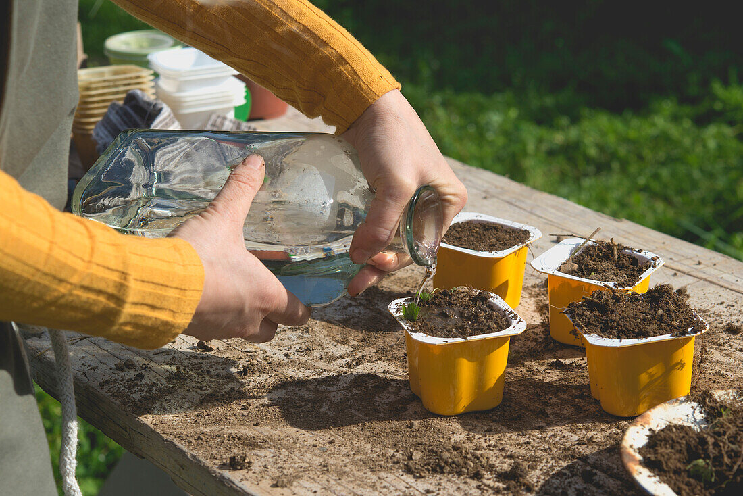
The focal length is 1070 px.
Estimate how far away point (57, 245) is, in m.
0.528
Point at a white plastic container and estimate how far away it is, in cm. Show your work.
Location: (202, 94)
Edges: (157, 96), (244, 90)
Apparent span = sqrt((244 - 157)**2 + (96 - 90)**2) = 87 px
Physical span ~ 8.3 cm
Depth = focal length * physical span / apparent span = 1070 * 8.3 / 87 = 102.1 cm
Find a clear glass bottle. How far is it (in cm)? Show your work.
Location: (277, 213)
Edges: (93, 168), (440, 236)
Apparent span = sqrt((440 - 93)**2 + (236 - 168)**2) = 354 px
Physical span ~ 23.9 cm
Depth = focal length * physical span / apparent span = 1070 * 23.9 / 354 = 72.2 cm
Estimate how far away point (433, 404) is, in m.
0.658
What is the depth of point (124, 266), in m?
0.547
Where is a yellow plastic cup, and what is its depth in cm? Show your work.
Location: (639, 370)
Edges: (588, 380), (692, 360)
Apparent span = sqrt((692 - 588)**2 + (380 - 360)**2) = 106 px
Physical span ~ 6.4 cm
Depth = focal length * physical span / apparent span = 1070 * 6.4 / 106 = 64.6 cm
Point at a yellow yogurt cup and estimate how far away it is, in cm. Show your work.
Location: (458, 364)
Edges: (408, 369), (507, 358)
Apparent span = sqrt((507 - 408)**2 + (369 - 358)**2) = 100 px
Physical span ~ 6.1 cm
Depth = focal length * physical span / apparent span = 1070 * 6.1 / 100 = 65.3 cm
